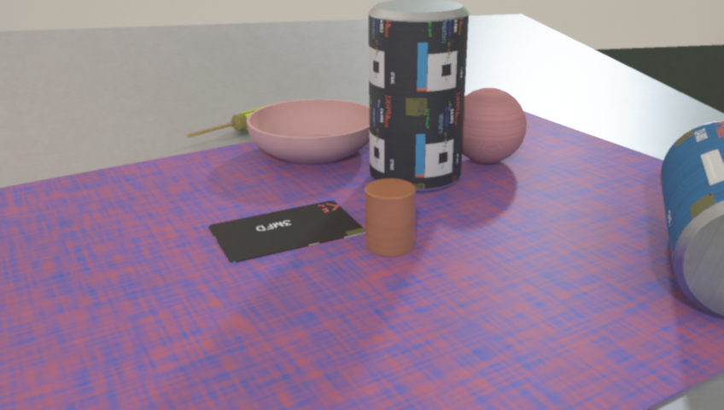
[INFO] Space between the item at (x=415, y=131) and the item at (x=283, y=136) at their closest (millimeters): 13
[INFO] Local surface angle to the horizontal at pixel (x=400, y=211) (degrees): 90
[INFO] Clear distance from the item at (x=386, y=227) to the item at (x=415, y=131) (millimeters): 61
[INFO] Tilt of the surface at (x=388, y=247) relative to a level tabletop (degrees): 90
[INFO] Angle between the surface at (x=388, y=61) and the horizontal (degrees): 90
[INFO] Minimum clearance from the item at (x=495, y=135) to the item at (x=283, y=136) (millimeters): 57
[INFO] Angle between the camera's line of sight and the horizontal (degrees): 24
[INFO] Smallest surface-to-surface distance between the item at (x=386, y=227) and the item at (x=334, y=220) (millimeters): 8
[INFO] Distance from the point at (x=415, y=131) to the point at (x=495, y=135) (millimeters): 73
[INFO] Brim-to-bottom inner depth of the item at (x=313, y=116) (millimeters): 26
